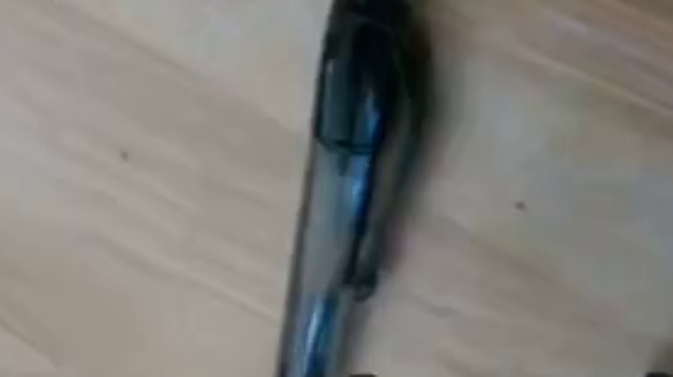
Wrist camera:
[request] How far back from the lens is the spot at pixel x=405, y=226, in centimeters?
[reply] 11.2 centimeters, roughly.
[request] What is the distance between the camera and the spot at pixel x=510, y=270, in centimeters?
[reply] It's about 10.5 centimeters away.
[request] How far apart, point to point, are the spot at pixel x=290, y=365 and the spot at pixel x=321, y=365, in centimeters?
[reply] Approximately 0.7 centimeters.
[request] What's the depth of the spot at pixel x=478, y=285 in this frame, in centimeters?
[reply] 10.9 centimeters.
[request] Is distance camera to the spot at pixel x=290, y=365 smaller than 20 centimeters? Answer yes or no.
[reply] Yes
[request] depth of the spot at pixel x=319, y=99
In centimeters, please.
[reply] Close to 10.2 centimeters.
